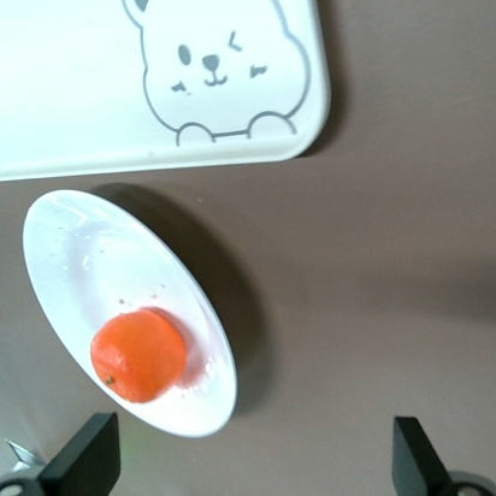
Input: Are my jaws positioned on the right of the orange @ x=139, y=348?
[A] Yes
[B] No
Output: A
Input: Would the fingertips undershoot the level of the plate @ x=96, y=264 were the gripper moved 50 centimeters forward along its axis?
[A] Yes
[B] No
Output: B
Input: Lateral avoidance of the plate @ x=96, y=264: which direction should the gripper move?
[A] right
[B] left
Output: A
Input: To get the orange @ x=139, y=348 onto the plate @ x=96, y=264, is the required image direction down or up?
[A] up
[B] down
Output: A
